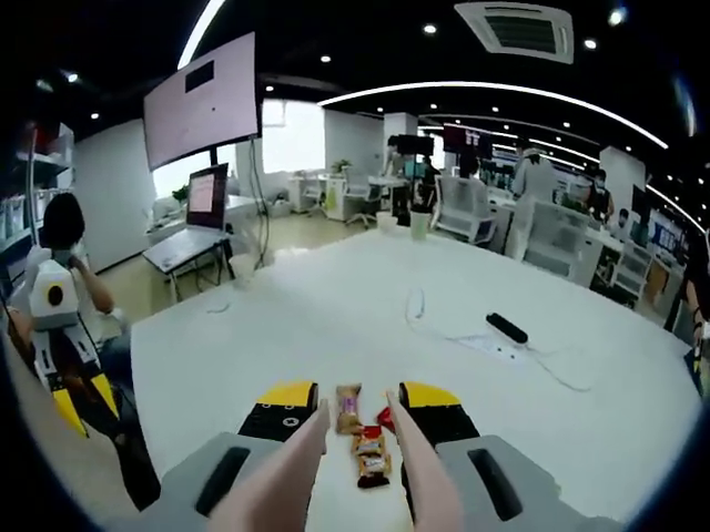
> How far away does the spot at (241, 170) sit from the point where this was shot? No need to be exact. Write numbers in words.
Four hundred twenty-five centimetres
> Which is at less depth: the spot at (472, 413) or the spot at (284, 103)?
The spot at (472, 413)
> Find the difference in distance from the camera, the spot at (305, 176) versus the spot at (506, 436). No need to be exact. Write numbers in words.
Four hundred seventy-eight centimetres
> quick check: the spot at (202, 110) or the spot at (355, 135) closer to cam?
The spot at (202, 110)
